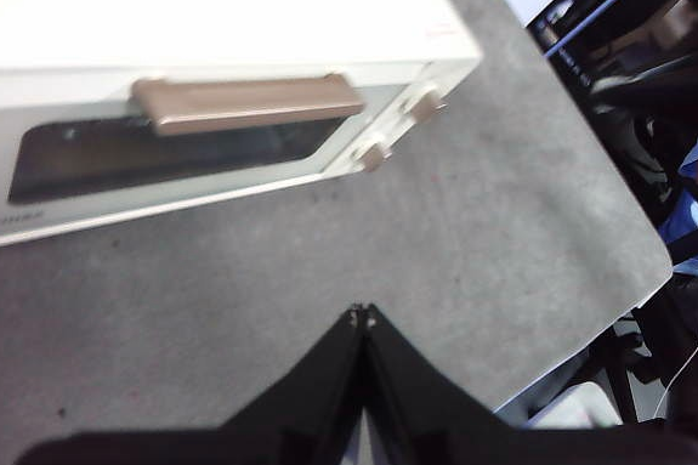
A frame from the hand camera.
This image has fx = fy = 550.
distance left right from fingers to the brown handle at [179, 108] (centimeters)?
8.5 to the left
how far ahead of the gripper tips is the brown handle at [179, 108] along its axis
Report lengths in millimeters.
149
